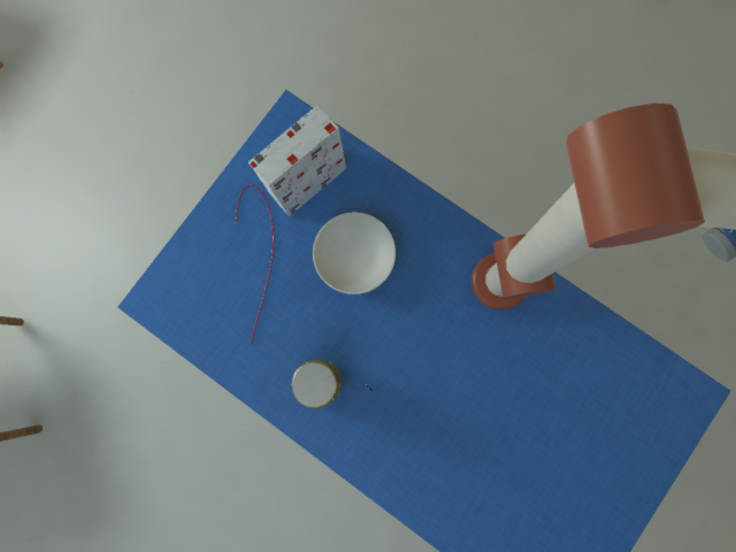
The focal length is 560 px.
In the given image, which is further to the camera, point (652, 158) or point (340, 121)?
point (340, 121)

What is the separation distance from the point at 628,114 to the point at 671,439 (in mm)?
869

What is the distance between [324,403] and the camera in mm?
986

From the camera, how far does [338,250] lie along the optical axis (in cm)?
113.1

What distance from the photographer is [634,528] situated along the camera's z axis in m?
1.046

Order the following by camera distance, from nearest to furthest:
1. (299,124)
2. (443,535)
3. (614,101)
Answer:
(299,124)
(443,535)
(614,101)

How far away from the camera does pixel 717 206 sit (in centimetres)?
45.4

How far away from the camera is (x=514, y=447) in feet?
3.517

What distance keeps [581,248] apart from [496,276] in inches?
15.93

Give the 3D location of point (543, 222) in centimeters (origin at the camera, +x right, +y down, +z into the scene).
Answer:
(19.8, -6.0, 63.0)

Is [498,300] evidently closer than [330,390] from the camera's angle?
No

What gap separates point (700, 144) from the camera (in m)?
2.004

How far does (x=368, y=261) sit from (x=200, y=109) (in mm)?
1275

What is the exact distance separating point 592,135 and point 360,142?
775mm

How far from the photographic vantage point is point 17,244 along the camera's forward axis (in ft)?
6.612

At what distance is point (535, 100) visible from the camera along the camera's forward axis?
2044 mm

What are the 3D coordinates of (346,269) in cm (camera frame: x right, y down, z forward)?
(-4.3, -1.3, 112.5)
